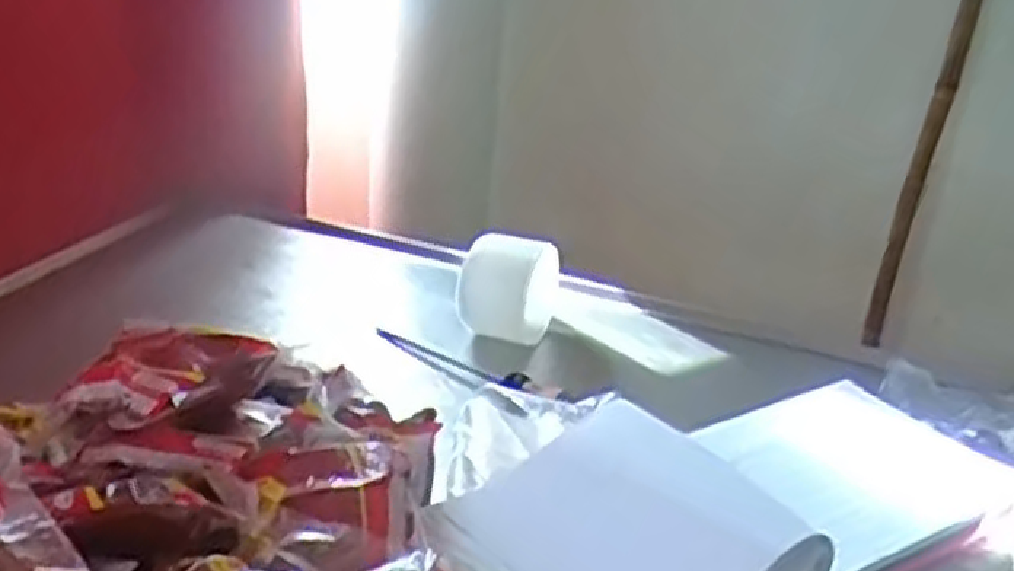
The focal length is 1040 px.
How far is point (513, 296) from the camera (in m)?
1.11
